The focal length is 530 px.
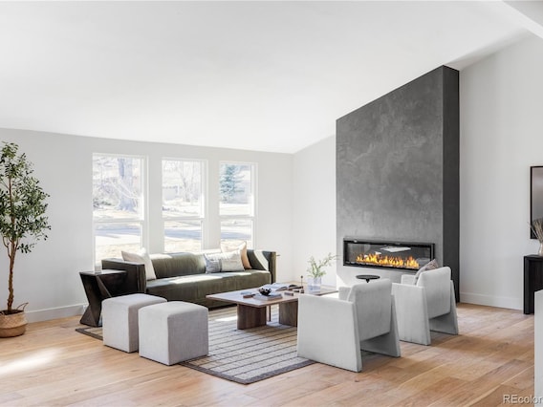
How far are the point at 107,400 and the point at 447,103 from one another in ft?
17.9

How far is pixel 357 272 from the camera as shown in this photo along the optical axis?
7.64 m

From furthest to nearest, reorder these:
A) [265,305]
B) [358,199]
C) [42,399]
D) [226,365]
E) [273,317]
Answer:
[358,199] → [273,317] → [265,305] → [226,365] → [42,399]

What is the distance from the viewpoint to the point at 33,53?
14.7 ft

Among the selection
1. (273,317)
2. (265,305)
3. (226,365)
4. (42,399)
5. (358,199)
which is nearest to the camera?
(42,399)

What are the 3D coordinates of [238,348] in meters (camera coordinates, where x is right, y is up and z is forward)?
(-0.31, -1.35, 4.92)

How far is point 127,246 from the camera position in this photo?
7042 millimetres

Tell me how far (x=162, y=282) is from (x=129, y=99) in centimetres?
216

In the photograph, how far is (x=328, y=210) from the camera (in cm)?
870

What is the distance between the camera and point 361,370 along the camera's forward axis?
423 cm

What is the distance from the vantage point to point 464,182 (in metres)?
7.15

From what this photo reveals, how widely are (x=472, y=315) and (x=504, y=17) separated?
3.39m

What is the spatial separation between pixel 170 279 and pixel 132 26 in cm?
325

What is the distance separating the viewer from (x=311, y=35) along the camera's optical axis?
5.21 metres

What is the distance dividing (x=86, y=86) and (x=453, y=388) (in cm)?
430

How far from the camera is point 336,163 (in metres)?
8.13

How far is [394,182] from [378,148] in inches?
21.6

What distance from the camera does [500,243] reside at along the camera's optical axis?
6.84 meters

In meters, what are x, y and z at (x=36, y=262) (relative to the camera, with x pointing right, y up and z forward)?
(-2.71, -0.68, 6.04)

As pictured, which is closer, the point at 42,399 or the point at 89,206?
the point at 42,399

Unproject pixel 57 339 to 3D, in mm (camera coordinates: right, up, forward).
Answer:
(-2135, -1361, 5236)

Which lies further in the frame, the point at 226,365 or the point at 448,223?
the point at 448,223

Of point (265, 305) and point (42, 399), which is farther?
point (265, 305)
